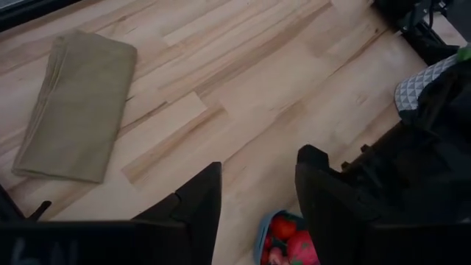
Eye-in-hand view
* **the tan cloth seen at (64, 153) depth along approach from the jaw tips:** 22.1 centimeters
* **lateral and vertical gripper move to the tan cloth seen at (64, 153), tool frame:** 26.6 centimeters left / 9.0 centimeters down
